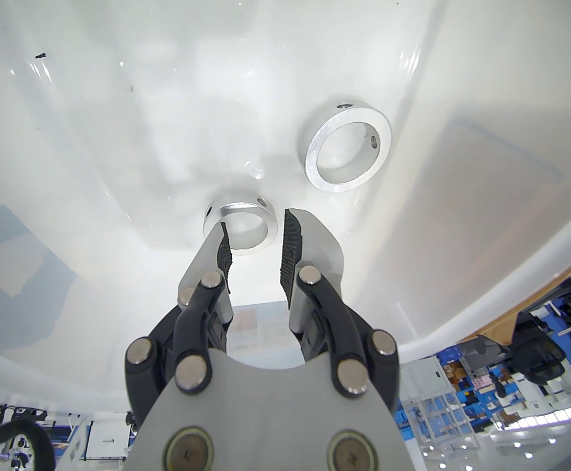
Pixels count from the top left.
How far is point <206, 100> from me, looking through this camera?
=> 101 mm.
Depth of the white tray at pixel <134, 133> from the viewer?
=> 107 mm.
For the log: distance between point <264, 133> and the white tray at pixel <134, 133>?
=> 66 mm.
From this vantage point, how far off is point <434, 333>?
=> 115 mm.
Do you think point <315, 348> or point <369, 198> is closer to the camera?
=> Point <315, 348>.
